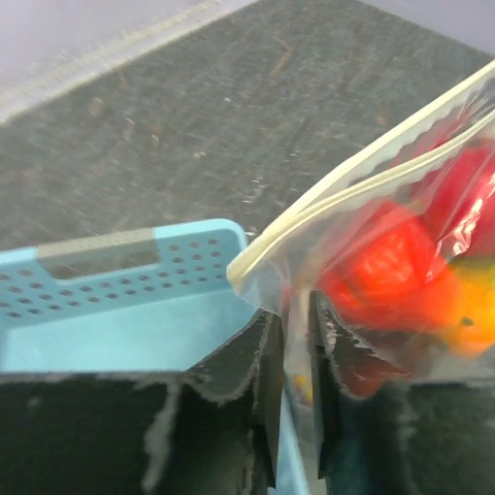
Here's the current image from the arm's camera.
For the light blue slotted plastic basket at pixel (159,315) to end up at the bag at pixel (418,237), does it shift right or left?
right
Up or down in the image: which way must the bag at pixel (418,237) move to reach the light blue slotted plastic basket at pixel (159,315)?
down
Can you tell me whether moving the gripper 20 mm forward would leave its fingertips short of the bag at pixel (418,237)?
yes
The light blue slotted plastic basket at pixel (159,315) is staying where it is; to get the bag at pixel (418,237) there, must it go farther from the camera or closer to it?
farther
